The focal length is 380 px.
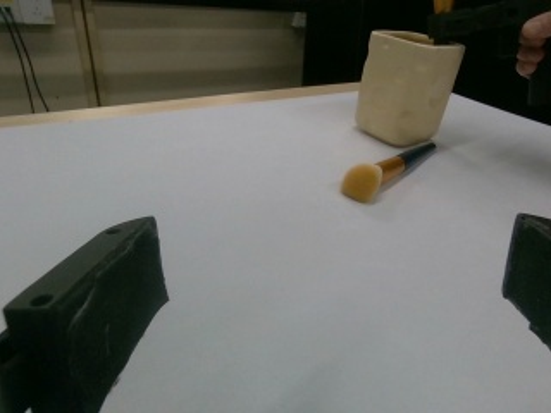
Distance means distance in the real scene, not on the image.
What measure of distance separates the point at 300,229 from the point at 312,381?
0.379 feet

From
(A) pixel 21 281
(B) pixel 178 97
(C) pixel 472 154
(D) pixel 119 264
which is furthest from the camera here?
(B) pixel 178 97

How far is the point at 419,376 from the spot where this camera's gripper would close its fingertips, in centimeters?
10.9

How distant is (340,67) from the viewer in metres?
1.317

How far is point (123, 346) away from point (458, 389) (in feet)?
0.517

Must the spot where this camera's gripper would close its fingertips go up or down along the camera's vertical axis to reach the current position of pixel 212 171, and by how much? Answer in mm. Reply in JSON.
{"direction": "up", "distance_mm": 38}

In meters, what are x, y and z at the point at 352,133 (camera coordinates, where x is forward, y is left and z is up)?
(0.436, -0.091, 0.086)

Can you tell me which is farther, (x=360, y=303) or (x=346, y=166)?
(x=346, y=166)

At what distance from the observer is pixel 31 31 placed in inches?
47.22

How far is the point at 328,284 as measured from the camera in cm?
22.1

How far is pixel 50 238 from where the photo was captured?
0.235m

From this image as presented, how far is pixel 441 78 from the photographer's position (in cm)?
37.7

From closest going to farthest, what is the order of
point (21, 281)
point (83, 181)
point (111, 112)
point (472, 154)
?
point (21, 281)
point (83, 181)
point (472, 154)
point (111, 112)

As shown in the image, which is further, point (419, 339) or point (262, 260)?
point (262, 260)

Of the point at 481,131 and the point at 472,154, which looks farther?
the point at 481,131

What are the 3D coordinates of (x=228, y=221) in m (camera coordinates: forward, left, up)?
(0.267, 0.033, -0.010)

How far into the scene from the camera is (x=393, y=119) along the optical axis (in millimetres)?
395

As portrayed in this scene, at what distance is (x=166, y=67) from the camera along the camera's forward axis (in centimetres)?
150.5

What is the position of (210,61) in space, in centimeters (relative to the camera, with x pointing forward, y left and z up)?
(159.3, 27.0, 61.4)

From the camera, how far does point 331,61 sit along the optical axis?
1345mm

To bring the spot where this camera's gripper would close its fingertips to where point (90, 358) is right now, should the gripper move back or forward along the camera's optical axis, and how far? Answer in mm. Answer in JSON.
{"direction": "back", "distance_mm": 43}

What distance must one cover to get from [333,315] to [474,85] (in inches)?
34.18

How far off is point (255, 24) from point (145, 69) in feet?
1.684

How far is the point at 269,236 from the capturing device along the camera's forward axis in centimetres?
25.5

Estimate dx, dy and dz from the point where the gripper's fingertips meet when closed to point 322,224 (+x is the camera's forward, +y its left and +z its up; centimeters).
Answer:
(16.0, -1.9, -0.6)

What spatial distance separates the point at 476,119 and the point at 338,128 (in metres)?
0.240

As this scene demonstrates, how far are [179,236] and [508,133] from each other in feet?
1.540
